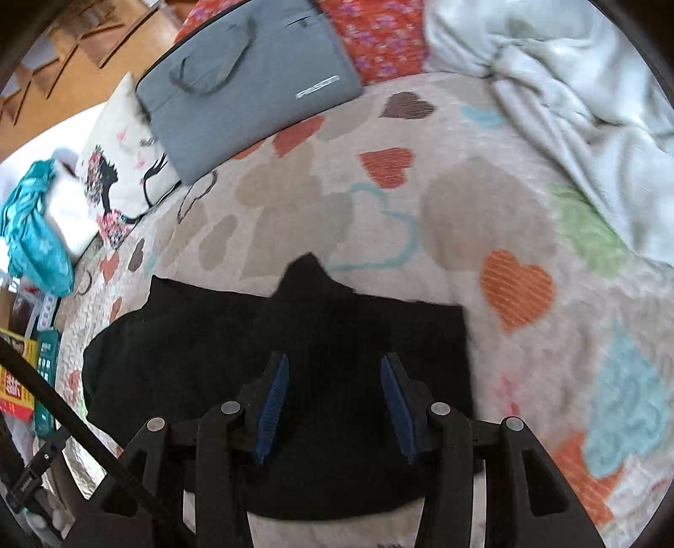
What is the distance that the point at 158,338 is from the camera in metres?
0.23

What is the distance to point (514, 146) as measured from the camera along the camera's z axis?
181 millimetres

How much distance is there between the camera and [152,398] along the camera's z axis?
0.20m

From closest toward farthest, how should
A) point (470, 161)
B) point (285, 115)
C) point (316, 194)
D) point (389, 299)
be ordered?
point (389, 299)
point (470, 161)
point (316, 194)
point (285, 115)

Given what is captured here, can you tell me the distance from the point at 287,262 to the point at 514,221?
19.1cm

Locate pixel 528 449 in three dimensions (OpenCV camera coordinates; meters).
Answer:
(0.059, 0.048, 0.050)

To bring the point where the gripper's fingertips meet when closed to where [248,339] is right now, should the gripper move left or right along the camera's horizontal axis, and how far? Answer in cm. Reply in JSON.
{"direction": "left", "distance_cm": 6.5}

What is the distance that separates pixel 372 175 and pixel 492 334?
0.18 m

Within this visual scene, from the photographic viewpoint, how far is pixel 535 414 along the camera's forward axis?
0.324 feet

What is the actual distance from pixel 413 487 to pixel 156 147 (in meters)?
0.64

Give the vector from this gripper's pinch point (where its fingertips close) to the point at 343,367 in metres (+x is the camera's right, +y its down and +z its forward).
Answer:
(0.005, 0.008, 0.017)

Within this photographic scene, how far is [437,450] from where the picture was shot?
0.198 feet

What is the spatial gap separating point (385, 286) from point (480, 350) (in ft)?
0.26

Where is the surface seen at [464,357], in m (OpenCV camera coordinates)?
(0.073, 0.038, 0.129)

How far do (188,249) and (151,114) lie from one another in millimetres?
333

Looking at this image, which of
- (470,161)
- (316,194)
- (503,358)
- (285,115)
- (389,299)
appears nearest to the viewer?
(503,358)

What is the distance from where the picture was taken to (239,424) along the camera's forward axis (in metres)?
0.07

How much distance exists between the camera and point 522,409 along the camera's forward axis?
0.343 ft

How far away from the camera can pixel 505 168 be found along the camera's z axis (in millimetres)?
177

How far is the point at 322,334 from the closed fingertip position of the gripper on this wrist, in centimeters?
3.2

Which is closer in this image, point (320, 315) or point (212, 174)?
point (320, 315)

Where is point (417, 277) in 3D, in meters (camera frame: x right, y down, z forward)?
(0.059, -0.009, 0.173)

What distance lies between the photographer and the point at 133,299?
14.33 inches

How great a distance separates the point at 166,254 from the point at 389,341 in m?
0.38

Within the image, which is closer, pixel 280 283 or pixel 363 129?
pixel 280 283

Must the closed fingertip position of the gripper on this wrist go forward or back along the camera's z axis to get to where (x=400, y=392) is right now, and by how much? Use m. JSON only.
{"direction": "back", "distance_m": 0.042}

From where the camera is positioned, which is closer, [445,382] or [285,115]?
[445,382]
